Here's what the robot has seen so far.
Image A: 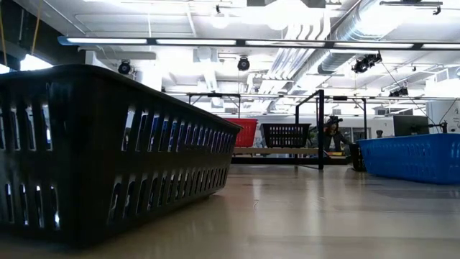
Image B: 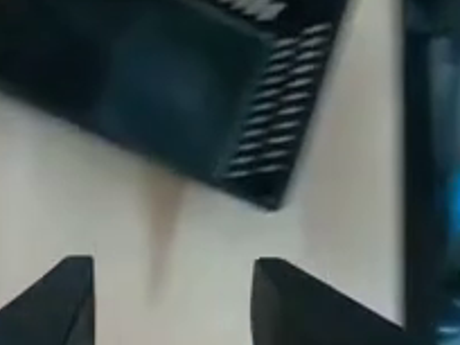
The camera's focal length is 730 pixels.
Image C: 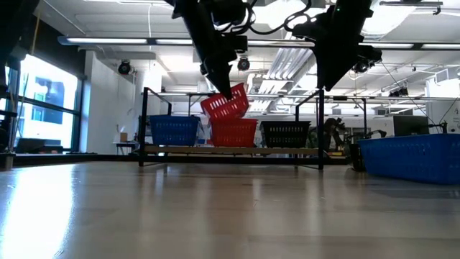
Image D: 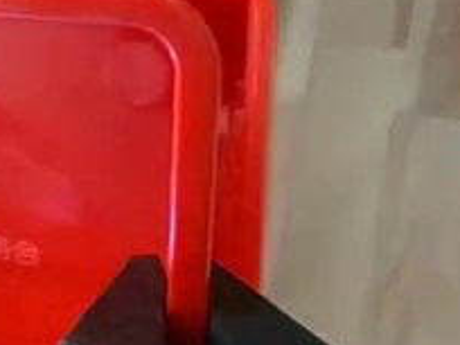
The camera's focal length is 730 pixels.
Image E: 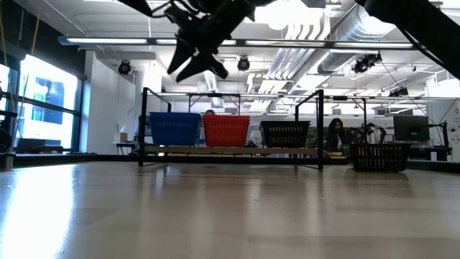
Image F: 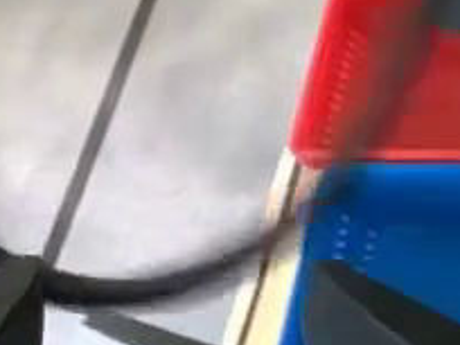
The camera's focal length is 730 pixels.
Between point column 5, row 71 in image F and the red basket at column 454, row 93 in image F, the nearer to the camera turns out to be the red basket at column 454, row 93 in image F.
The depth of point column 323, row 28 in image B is 33 centimeters.
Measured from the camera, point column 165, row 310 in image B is 33 centimeters away.
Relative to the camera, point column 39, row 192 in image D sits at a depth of 16 centimeters.
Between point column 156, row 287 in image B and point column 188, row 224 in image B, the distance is 3 centimeters.
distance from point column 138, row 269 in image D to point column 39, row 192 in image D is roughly 6 centimeters
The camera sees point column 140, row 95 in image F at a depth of 225 centimeters.
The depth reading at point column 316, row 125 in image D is 27 centimeters.
